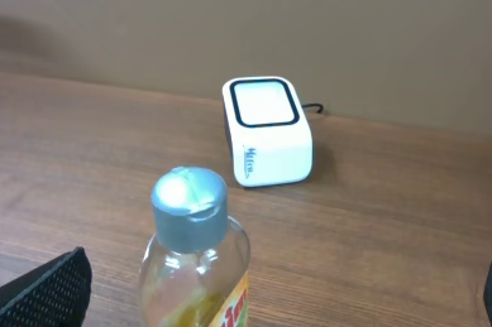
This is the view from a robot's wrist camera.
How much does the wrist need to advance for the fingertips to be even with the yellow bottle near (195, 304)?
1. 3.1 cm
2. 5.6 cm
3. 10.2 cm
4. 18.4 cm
2. 5.6 cm

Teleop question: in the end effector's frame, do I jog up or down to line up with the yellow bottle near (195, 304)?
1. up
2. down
2. down

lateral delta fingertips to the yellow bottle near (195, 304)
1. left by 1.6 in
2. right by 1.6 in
1. left by 1.6 in

